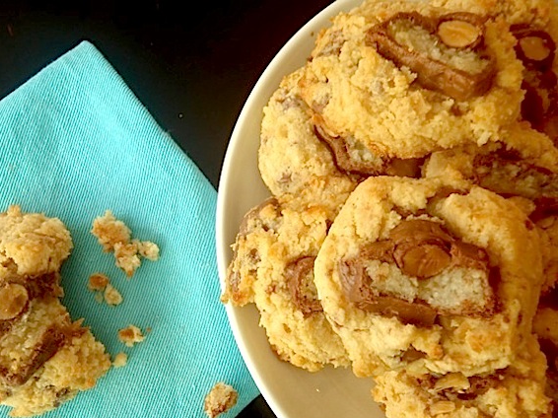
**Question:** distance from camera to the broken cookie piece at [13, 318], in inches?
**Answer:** about 16 inches

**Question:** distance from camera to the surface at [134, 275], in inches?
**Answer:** about 16 inches

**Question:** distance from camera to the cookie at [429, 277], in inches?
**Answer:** about 13 inches

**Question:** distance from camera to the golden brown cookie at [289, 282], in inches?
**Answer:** about 14 inches

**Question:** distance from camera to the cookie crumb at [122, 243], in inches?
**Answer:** about 16 inches

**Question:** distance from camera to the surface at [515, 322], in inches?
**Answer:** about 13 inches

